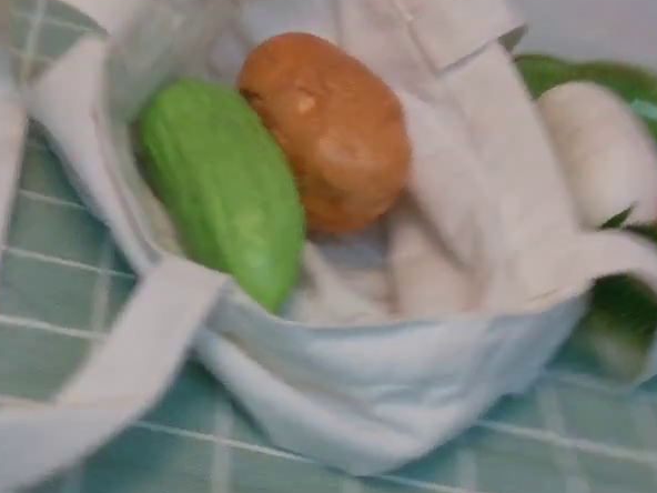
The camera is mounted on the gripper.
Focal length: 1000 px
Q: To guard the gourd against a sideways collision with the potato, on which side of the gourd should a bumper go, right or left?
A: Right.
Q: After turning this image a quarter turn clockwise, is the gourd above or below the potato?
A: Above.
